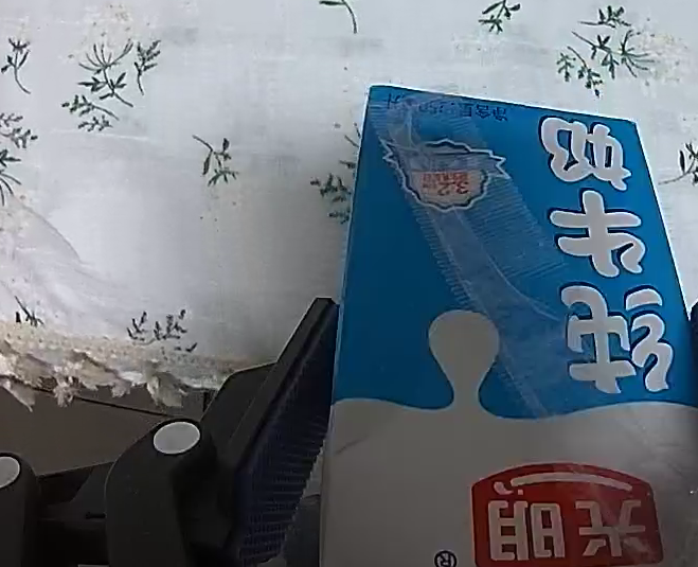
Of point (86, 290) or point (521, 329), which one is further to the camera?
point (86, 290)

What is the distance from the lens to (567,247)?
0.383 ft

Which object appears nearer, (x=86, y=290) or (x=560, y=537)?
(x=560, y=537)

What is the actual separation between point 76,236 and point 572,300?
18.4 cm

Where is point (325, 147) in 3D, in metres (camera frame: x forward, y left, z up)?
(0.231, 0.009, 0.048)

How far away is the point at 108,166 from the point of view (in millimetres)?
233

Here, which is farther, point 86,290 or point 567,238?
point 86,290

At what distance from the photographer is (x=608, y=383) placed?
0.102 m

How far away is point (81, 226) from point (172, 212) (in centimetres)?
3.7

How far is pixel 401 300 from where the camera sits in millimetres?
111

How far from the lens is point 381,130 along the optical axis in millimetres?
131

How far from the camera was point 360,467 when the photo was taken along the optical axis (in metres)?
0.097

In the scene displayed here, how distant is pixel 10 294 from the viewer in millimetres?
224

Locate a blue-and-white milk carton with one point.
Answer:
[523, 358]

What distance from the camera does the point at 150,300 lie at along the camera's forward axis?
8.71 inches

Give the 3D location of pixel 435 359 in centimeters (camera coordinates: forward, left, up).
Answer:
(10.6, -1.4, -1.3)

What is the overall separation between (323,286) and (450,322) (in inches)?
4.44
